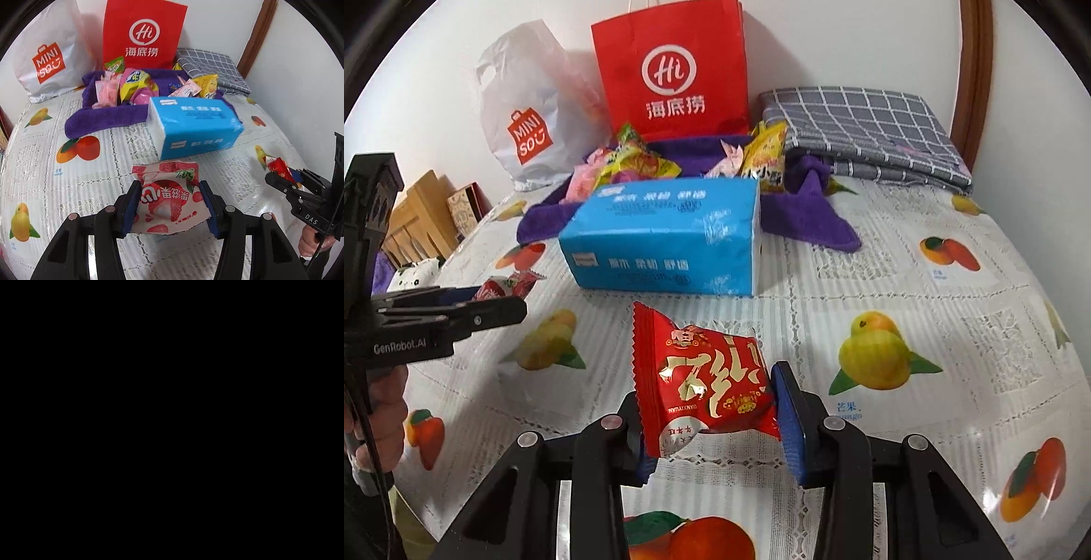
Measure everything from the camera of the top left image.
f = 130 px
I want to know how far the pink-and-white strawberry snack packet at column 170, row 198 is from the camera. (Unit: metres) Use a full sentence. Along the camera's viewing axis, the pink-and-white strawberry snack packet at column 170, row 198 is 0.098 m out.
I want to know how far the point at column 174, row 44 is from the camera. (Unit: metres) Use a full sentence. Along the camera's viewing axis, the point at column 174, row 44 is 0.310 m out.
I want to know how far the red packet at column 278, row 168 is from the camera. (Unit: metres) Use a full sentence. Along the camera's viewing axis, the red packet at column 278, row 168 is 0.129 m out.
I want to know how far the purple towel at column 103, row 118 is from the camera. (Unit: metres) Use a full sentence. Along the camera's viewing axis, the purple towel at column 103, row 118 is 0.199 m out.
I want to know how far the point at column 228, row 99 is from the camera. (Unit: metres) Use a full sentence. Along the camera's viewing axis, the point at column 228, row 99 is 0.405 m out.
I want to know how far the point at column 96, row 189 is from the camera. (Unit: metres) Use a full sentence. Along the camera's viewing axis, the point at column 96, row 189 is 0.149 m out.
